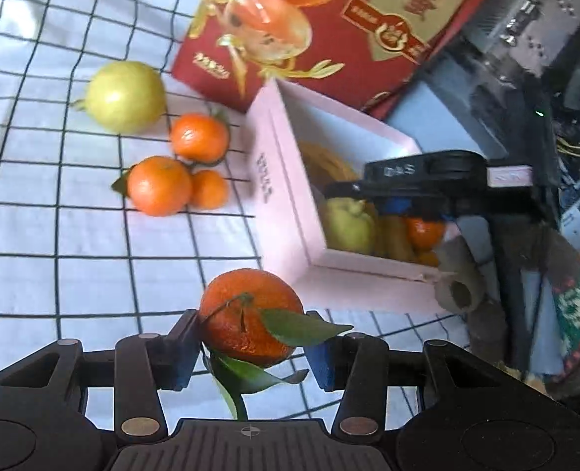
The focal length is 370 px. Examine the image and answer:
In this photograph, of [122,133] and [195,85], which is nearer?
[122,133]

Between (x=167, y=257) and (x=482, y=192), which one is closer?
(x=482, y=192)

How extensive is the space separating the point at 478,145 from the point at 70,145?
40.0 cm

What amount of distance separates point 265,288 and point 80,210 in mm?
151

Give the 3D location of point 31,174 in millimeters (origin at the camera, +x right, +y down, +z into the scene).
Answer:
(-175, -42, 207)

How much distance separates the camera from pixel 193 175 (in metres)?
0.260

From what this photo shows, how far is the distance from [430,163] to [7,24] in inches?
14.11

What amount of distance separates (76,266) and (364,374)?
182mm

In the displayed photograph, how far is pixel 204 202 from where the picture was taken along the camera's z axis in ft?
0.851

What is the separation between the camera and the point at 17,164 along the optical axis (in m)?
0.204

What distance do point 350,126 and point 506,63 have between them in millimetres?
235

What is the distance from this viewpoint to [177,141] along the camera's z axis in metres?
0.270

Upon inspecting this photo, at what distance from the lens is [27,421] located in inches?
1.99

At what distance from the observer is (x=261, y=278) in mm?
144

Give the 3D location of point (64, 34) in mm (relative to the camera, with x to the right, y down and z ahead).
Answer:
(-200, -185, 255)

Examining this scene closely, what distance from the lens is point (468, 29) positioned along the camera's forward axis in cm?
40.1

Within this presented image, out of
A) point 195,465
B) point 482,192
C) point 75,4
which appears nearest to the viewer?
point 195,465

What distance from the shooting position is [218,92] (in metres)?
0.361

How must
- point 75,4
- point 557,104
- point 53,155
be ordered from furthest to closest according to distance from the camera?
point 557,104, point 75,4, point 53,155

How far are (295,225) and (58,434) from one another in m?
0.198

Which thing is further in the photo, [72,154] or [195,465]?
[72,154]

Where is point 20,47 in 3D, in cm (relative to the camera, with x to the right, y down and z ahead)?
(-23.0, -16.5, 22.8)

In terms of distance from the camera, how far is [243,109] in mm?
371
